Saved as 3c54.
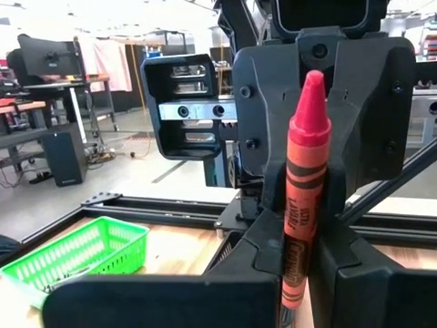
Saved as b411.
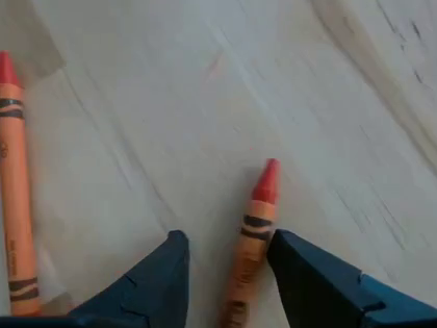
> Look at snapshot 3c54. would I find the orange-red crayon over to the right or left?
right
